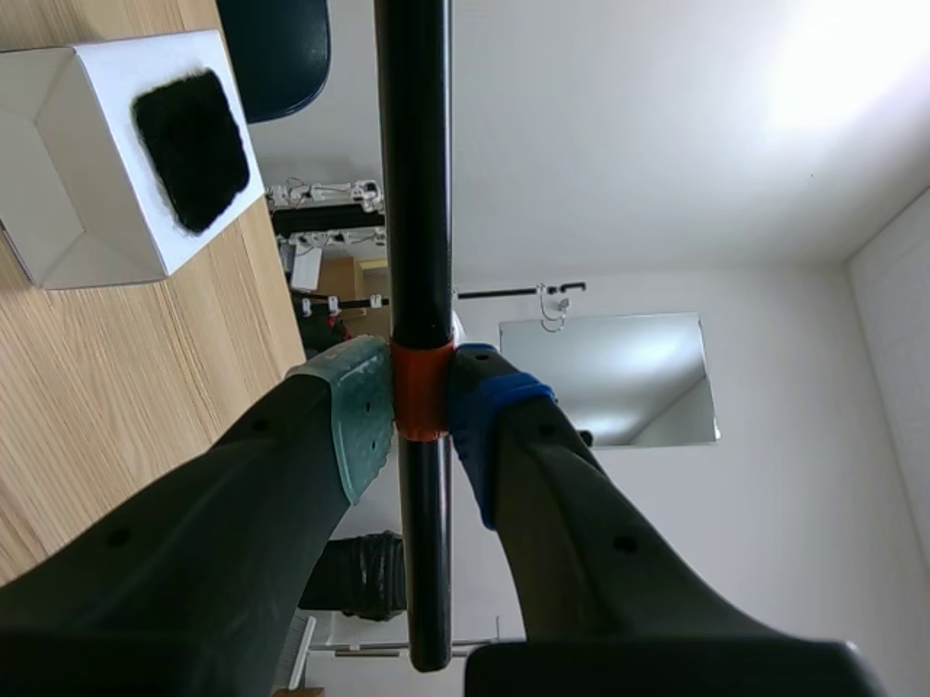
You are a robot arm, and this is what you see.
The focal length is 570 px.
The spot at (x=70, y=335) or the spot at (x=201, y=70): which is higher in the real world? spot at (x=201, y=70)
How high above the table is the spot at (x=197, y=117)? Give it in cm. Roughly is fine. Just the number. 9
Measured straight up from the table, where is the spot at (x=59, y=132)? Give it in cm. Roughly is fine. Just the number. 6
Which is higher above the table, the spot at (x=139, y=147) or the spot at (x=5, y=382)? spot at (x=139, y=147)
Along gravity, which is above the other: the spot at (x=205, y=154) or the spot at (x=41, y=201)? spot at (x=205, y=154)
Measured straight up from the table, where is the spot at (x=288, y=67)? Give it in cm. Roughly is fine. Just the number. 4
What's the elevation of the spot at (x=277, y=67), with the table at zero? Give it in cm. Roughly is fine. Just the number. 3
